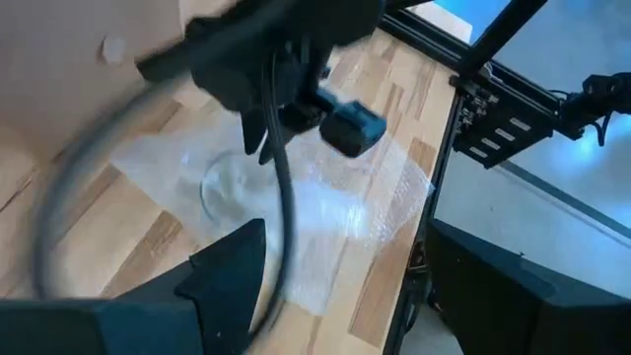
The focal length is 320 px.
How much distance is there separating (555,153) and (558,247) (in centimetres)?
63.2

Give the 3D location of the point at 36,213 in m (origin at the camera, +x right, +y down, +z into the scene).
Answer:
(-0.310, 0.036, 0.348)

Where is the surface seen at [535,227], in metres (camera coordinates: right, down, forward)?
(1.129, 0.241, 1.641)

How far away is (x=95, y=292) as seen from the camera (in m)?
0.333

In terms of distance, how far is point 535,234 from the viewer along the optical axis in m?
1.619

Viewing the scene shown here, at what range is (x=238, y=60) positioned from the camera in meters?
0.186

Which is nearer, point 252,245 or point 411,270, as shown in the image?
point 252,245

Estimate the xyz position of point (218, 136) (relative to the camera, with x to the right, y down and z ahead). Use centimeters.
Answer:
(-13.9, -6.2, 44.5)

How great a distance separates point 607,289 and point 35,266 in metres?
2.218

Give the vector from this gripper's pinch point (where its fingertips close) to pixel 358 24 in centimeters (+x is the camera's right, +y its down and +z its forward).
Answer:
(0.8, -9.0, 3.5)

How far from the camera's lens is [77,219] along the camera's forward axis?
0.356 m

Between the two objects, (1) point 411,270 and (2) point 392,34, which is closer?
(1) point 411,270

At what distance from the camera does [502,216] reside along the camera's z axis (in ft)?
5.277

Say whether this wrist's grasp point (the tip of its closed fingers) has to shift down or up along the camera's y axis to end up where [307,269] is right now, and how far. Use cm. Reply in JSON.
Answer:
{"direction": "down", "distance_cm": 9.3}

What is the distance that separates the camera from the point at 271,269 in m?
0.392

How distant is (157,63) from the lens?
6.69 inches

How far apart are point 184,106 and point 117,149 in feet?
0.346

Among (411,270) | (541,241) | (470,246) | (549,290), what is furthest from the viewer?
(541,241)

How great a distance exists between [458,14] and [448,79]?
0.218 metres

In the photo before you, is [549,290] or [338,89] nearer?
[549,290]

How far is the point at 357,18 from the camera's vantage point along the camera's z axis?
143 mm

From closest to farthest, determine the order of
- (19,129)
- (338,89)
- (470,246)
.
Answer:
(470,246), (19,129), (338,89)

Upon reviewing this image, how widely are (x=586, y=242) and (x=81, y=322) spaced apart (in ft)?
7.325

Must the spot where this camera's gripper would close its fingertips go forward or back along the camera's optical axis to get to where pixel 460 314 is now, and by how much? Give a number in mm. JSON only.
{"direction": "back", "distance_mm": 26}

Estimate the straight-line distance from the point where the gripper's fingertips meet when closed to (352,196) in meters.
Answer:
0.357

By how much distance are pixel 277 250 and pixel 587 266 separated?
6.293ft

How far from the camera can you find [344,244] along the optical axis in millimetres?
431
